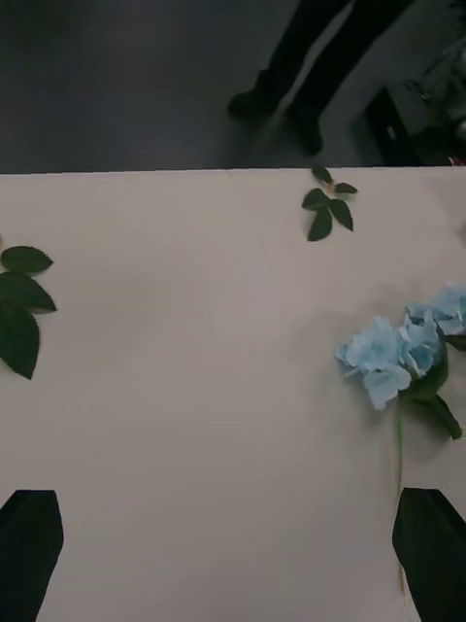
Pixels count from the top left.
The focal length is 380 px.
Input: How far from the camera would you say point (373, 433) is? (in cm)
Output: It's roughly 47.0 centimeters from the lens.
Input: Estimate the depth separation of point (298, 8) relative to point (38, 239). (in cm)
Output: I'd say 105.5 centimeters.
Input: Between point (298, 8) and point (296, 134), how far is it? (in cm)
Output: 53.8 centimeters
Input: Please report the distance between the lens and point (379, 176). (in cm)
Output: About 69.6 centimeters.
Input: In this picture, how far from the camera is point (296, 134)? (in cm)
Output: 189.7 centimeters from the camera.
